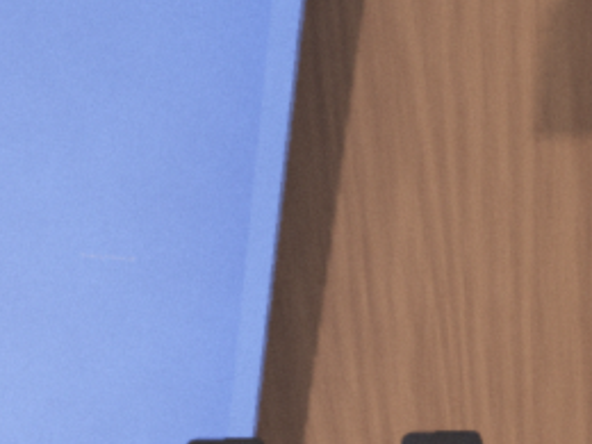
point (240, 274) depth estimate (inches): 7.2
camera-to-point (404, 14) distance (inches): 6.5
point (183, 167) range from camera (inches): 6.9
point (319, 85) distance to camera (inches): 6.7
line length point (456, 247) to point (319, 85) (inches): 1.7
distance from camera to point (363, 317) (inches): 7.4
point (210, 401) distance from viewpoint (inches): 7.6
